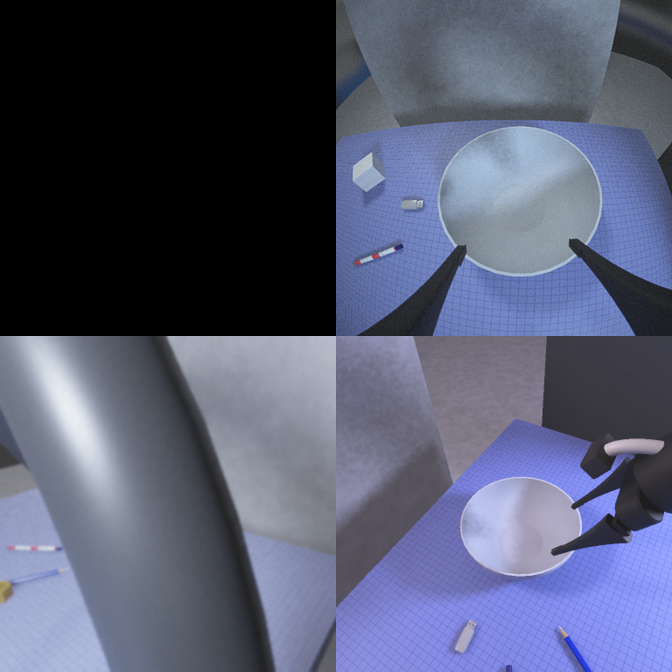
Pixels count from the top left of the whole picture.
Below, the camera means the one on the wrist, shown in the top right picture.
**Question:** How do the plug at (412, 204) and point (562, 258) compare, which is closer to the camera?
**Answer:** point (562, 258)

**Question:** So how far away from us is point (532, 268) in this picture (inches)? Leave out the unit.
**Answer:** 5.9

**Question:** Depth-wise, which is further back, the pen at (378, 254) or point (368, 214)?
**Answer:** point (368, 214)

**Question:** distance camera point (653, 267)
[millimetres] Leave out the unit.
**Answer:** 158

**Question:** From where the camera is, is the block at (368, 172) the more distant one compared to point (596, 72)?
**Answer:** no

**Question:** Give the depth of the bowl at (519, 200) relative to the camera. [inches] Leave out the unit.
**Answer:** 9.7

